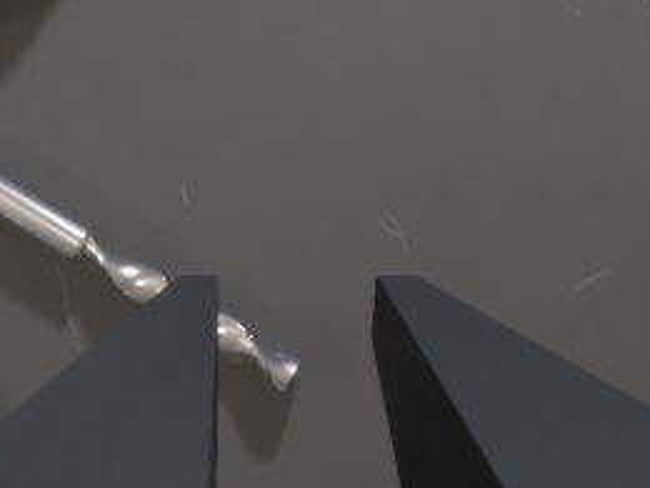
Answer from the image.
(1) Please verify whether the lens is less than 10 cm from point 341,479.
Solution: No
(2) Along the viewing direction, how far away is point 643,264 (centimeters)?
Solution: 17.2
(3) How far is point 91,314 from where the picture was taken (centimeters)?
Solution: 17.8
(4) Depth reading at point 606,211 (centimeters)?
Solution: 17.3
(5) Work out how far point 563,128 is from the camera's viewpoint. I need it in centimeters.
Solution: 17.4
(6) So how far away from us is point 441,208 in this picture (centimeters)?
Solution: 17.5
